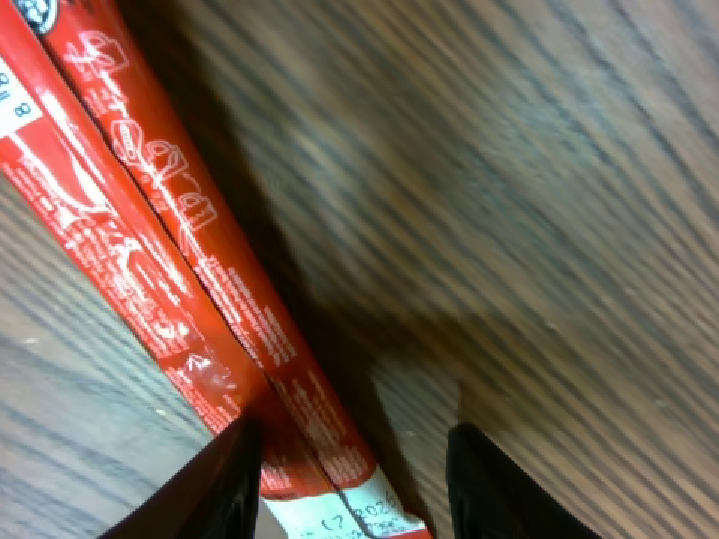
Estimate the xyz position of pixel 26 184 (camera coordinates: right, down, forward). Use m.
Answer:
(-0.052, -0.013, 0.075)

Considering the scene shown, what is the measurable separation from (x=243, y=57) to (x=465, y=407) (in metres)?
0.080

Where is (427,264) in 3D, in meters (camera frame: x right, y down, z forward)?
(0.013, -0.001, 0.092)

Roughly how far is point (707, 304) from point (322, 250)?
72 millimetres

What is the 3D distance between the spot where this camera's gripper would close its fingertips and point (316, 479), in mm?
11

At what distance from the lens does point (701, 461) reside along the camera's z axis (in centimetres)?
10.0

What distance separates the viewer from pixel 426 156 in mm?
85

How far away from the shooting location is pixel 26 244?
0.327 ft

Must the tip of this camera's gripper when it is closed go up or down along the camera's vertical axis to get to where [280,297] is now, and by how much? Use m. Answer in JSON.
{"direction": "up", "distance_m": 0.029}

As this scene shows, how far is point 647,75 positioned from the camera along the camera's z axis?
0.077 m

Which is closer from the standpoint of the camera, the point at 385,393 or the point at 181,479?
the point at 181,479

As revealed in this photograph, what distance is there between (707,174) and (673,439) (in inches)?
2.13

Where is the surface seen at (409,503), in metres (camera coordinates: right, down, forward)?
(0.012, 0.054, 0.112)

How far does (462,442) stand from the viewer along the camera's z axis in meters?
0.084

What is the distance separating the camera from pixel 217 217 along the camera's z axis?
0.082 metres

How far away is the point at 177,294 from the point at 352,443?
0.147 ft

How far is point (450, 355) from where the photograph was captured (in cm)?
9.8

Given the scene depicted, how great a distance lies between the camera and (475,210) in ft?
0.287

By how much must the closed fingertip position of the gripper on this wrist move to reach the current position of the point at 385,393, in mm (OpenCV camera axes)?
(6, -8, 7)

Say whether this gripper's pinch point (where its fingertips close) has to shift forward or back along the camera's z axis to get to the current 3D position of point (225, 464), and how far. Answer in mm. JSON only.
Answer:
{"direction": "back", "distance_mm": 21}

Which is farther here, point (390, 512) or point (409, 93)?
point (390, 512)

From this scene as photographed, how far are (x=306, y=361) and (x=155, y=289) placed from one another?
30mm

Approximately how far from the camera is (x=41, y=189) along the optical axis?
76mm

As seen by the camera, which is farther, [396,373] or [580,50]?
[396,373]

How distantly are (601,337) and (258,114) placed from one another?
7.6 cm
